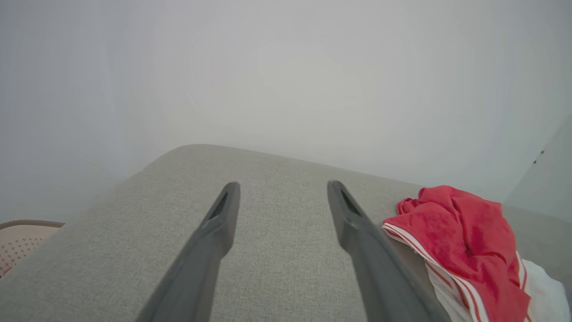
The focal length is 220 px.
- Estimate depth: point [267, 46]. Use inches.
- 22.0 in.
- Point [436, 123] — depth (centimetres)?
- 61.2 cm.
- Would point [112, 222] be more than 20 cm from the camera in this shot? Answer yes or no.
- Yes.
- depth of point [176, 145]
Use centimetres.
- 70.6 cm.
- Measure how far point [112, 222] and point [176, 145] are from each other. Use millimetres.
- 451 mm.
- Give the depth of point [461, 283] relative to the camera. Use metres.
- 0.221 m.
